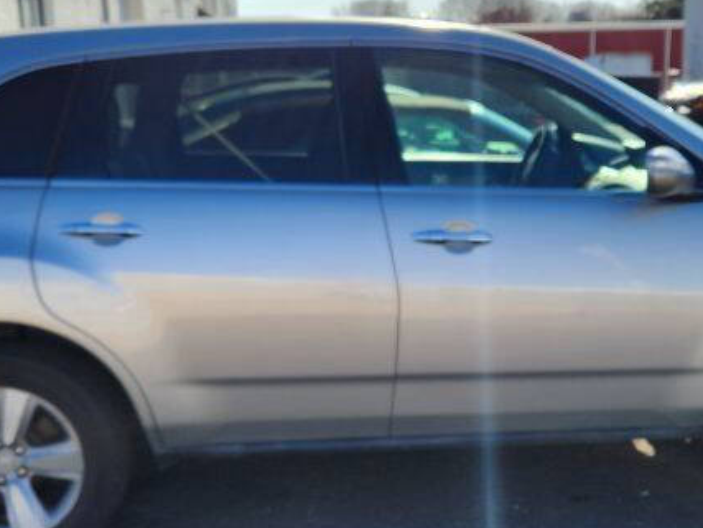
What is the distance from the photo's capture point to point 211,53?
3678mm

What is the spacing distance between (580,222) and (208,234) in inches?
48.4

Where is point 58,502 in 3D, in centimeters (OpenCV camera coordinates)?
(-98, 81, 364)

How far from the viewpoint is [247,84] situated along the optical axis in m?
3.69

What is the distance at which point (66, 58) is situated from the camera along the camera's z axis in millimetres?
3667

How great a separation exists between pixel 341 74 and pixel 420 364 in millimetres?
1032

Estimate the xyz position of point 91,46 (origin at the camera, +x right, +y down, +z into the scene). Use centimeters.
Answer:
(-87, -73, 369)

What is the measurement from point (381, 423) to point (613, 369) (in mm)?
820

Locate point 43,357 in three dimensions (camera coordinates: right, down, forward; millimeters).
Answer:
(-1004, 309, 3559)

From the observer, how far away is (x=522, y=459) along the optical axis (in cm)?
448

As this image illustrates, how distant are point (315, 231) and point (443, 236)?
419 millimetres

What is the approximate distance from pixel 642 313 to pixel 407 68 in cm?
117

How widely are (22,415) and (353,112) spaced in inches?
58.7

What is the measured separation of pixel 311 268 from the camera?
3465 mm

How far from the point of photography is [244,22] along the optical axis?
3772 mm

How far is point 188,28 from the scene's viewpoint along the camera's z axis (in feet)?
12.2

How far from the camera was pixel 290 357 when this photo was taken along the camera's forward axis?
353 cm

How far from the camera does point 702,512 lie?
154 inches
